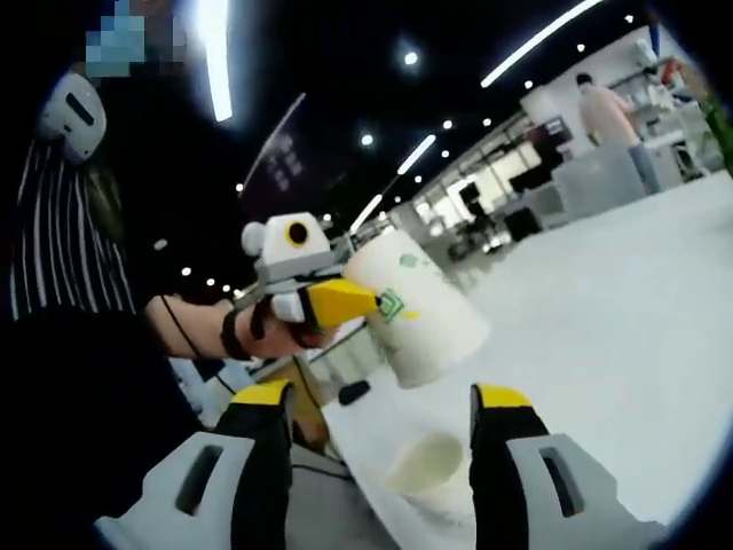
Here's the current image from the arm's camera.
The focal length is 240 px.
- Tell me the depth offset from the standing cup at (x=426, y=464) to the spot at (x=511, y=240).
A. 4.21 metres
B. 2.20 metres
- A
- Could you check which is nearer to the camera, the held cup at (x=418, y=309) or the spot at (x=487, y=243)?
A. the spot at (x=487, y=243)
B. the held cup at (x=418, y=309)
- B
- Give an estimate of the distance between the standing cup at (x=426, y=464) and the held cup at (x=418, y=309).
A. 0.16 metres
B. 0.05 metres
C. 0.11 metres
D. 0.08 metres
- A
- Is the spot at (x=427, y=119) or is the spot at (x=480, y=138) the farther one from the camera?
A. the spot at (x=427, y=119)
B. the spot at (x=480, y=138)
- B
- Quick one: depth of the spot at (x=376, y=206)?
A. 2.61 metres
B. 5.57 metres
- B
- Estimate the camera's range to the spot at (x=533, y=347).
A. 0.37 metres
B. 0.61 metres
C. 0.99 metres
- A
